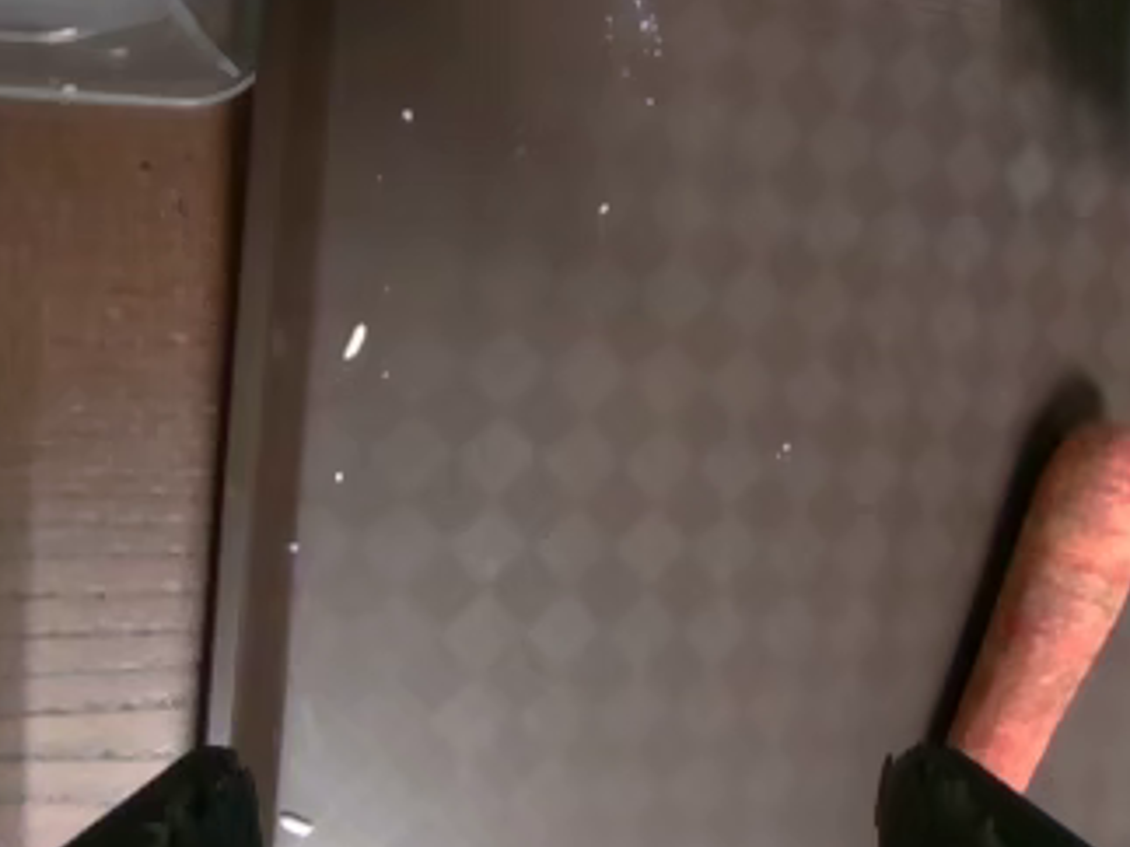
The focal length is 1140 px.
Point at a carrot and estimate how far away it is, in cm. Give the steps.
Location: (1093, 516)
Opposite edges: (1004, 583), (1115, 625)
Apparent span = √((1115 - 1004)² + (625 - 583)²) = 119 px
Real span ≈ 2.5 cm
Distance = focal length × real span / apparent span = 1140 × 2.5 / 119 = 23.9 cm
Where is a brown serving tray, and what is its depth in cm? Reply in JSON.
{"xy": [711, 257], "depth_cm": 23.8}
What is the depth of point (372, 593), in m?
0.219
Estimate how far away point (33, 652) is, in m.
0.200
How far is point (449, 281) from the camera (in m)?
0.218
